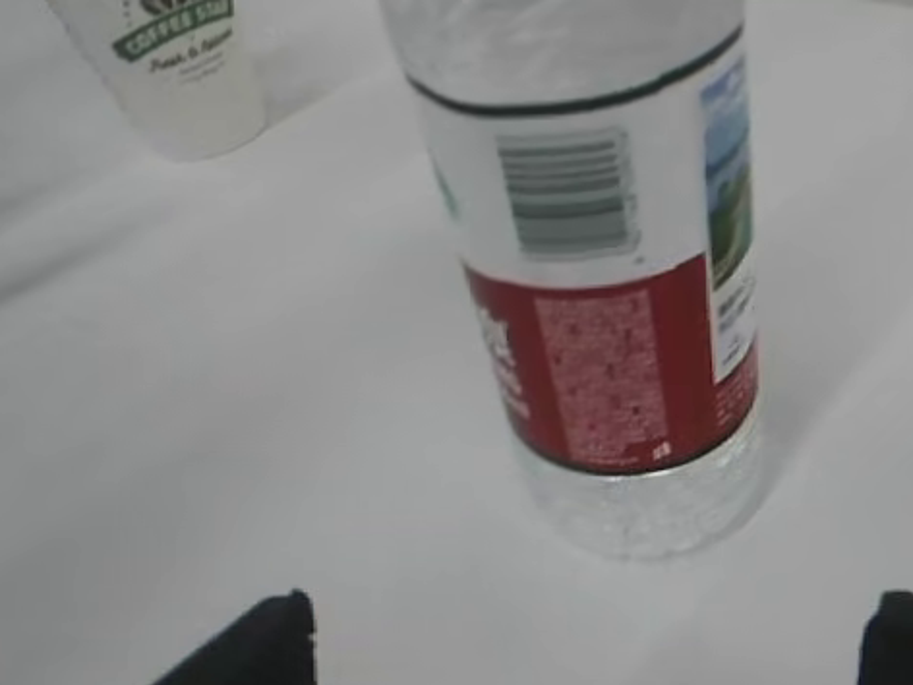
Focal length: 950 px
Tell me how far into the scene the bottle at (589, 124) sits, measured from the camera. It's roughly 15.4 cm from the lens.
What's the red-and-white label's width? Probably around 5.6 cm.
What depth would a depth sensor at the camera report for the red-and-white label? Estimated at 16.5 cm.
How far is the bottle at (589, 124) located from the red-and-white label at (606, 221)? I get 1.8 cm.
